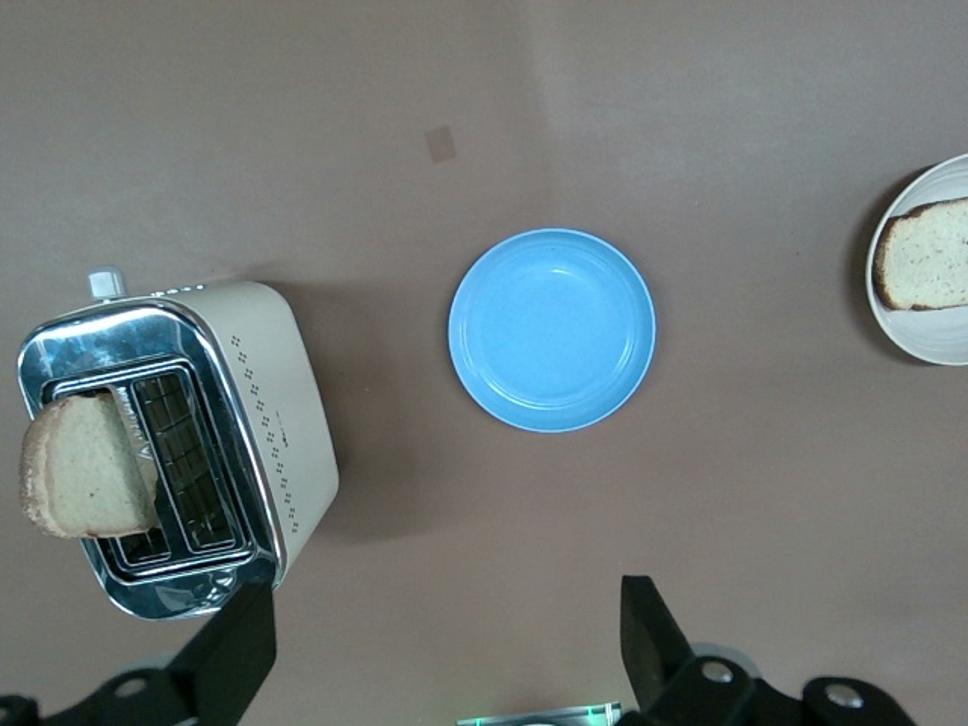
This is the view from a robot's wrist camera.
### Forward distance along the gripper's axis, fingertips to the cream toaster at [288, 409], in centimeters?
It's 33.9 cm.

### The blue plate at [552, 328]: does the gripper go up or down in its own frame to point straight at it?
In the gripper frame, pointing straight at the blue plate at [552, 328] requires the gripper to move up.

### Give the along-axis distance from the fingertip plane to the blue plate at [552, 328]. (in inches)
16.6 in or so.

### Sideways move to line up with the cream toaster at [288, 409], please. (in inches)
Roughly 6.4 in left for the cream toaster at [288, 409].

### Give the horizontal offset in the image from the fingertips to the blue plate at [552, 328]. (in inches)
Estimate: 2.9 in right.

